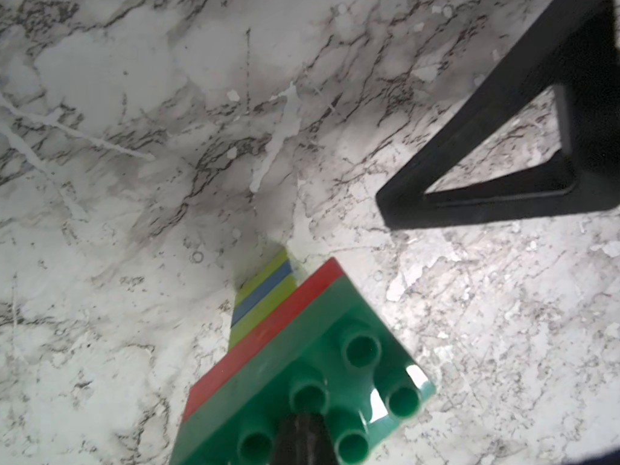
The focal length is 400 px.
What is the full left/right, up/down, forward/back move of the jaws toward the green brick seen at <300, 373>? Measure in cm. 0.1cm right / 1.4cm up / 0.4cm forward
